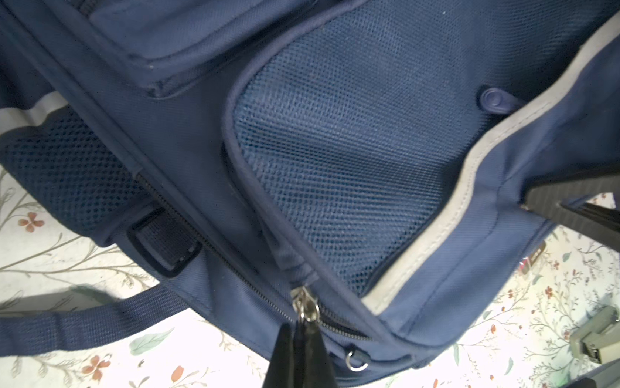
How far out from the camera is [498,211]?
0.14 m

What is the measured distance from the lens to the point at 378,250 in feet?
0.31

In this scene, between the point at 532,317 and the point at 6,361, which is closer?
the point at 6,361

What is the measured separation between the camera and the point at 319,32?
0.332 feet

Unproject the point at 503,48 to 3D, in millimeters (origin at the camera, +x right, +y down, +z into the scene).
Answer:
(123, -87, 167)

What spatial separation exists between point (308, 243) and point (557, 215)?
0.15m

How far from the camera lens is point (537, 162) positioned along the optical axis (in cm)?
15.2

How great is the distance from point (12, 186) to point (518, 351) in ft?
1.90

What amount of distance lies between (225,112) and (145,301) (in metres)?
0.17

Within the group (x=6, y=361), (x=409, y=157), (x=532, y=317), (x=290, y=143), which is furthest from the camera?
(x=532, y=317)

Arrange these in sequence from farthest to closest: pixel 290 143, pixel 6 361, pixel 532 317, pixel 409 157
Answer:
pixel 532 317, pixel 6 361, pixel 409 157, pixel 290 143

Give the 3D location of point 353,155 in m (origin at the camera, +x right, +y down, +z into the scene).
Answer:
(0.017, -0.014, 0.099)

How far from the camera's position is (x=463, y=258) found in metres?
0.12

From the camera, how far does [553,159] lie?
5.89 inches

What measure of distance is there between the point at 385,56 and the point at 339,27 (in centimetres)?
2.7

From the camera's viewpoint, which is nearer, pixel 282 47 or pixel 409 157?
pixel 282 47

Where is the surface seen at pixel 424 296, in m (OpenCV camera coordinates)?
(0.046, 0.039, 0.104)

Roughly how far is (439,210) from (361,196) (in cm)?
4.2

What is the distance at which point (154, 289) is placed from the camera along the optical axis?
181mm

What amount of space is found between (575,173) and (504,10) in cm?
10.4

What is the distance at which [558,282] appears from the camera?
16.70 inches

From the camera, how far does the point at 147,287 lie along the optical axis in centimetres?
18.1

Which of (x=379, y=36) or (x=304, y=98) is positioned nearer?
(x=304, y=98)
